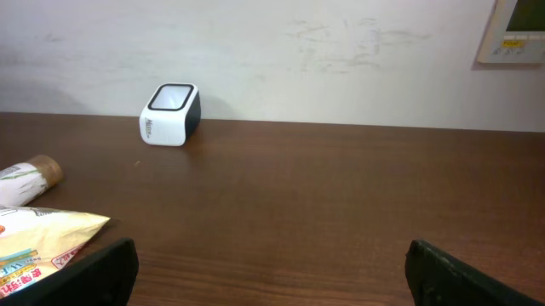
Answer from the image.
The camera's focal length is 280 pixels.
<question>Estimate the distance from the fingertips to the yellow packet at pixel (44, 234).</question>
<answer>Roughly 27.4 cm.</answer>
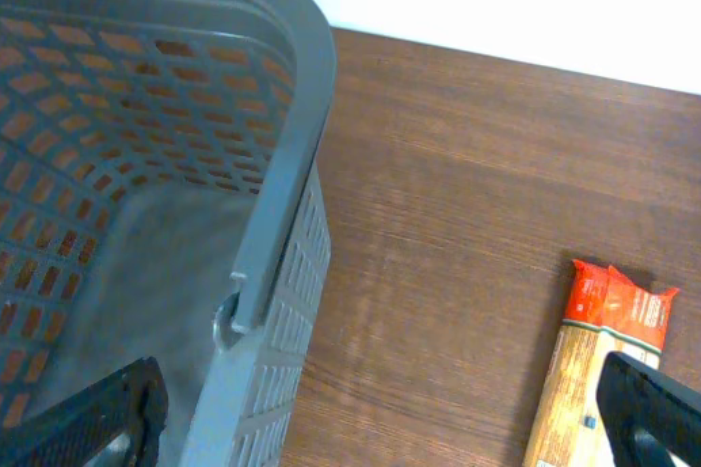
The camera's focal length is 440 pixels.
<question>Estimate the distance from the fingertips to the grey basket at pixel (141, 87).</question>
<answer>Roughly 31.2 cm.</answer>
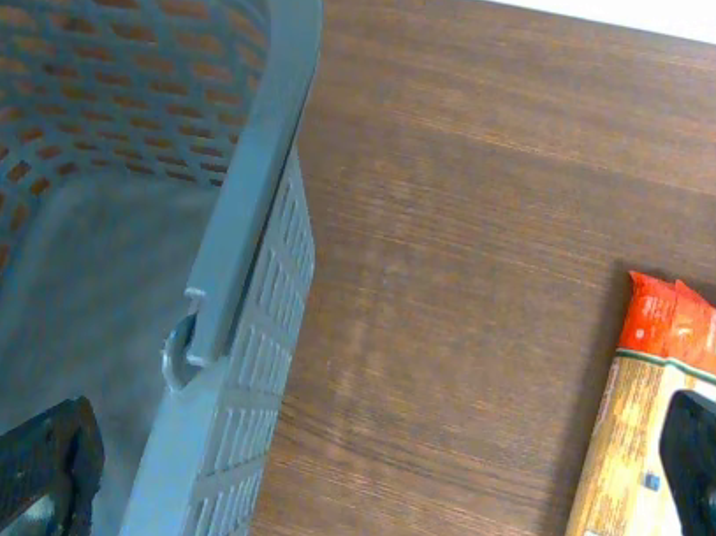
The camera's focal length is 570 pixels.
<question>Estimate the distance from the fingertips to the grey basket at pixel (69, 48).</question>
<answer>Roughly 31.2 cm.</answer>
